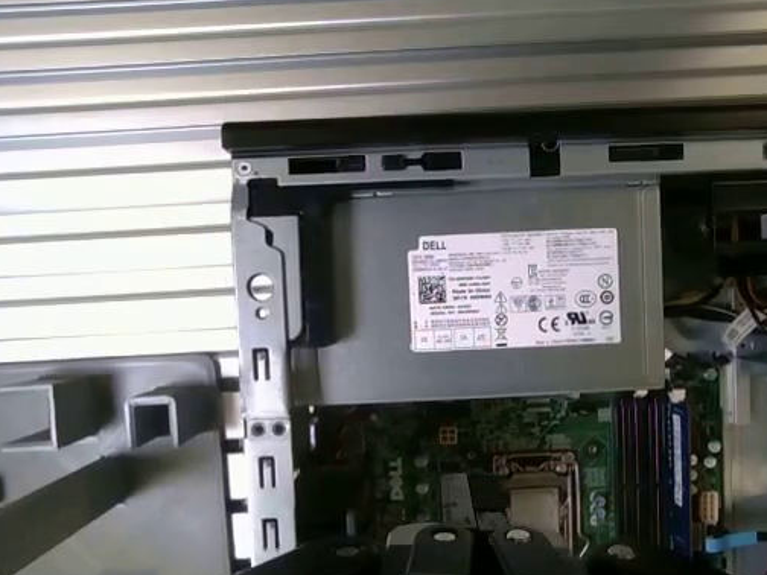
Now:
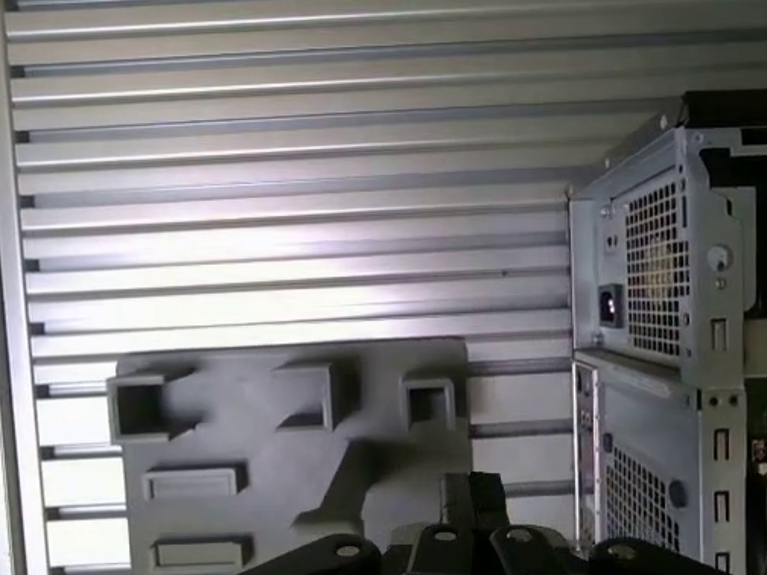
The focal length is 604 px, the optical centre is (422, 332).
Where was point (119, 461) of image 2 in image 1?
out of view
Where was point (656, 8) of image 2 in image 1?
[397, 25]
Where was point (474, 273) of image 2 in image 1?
[221, 289]
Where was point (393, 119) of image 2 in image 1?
[139, 138]
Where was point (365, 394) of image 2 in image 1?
[115, 409]
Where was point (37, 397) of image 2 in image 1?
out of view
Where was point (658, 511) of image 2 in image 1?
hidden
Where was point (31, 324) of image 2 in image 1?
out of view
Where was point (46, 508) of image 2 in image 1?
out of view
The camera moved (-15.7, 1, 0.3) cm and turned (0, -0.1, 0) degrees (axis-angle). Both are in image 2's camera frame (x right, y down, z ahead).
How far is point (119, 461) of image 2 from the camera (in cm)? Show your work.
In image 1: out of view, so can't triangulate
Depth by eye ≈ 38.0 cm
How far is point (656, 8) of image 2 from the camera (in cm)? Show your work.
In image 1: (397, 25)
Lens distortion: small
Corrected for the turn = (397, 25) rotated by (0, 0.1, 0) degrees = (398, 25)
Disparity in x = 398 - 656 = -258 px
Pixels from centre = 398 - 422 = -24 px
Depth = (focal length * move right - pixels from centre * move ahead) / disparity = (604 * (-15.7) - (-24) * 0.3) / (-258) = (-9482.8 - (-7.2)) / (-258) = -9475.6 / (-258) = 36.7 cm
